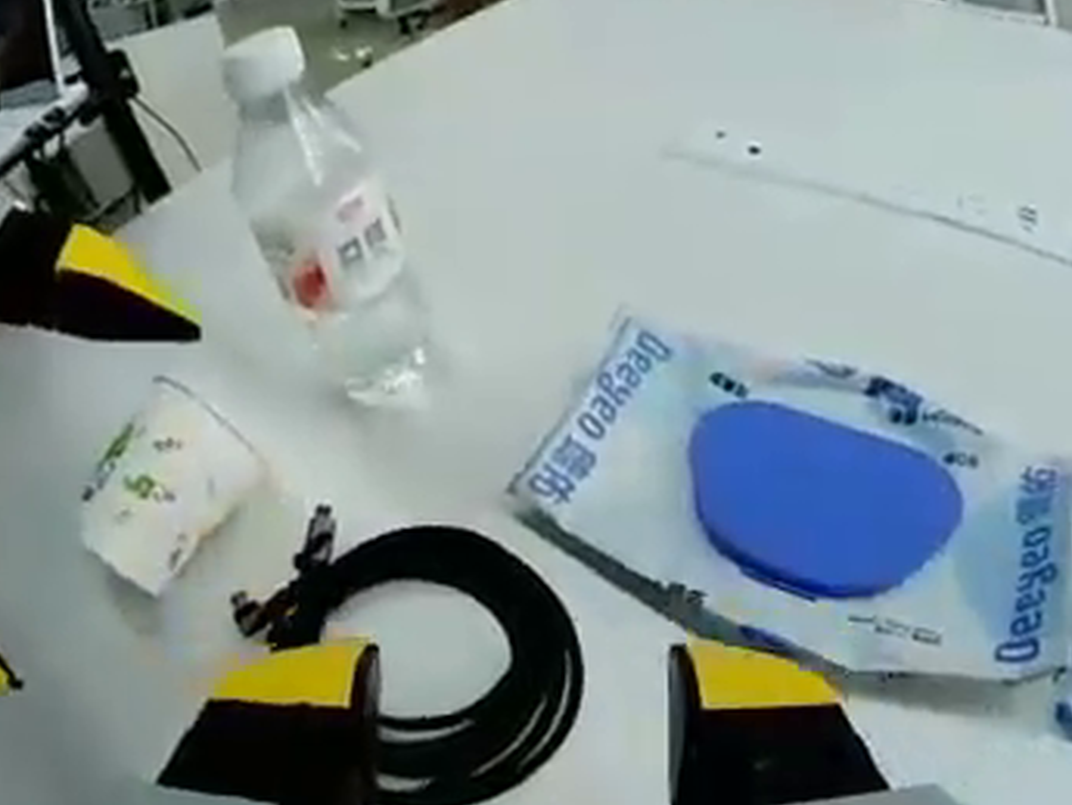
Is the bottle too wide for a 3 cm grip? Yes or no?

Yes.

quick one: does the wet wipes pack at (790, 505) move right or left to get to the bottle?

Left.

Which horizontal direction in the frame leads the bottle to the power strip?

Right.

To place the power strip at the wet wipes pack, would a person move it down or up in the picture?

Down.

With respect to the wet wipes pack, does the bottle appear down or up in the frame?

Up.

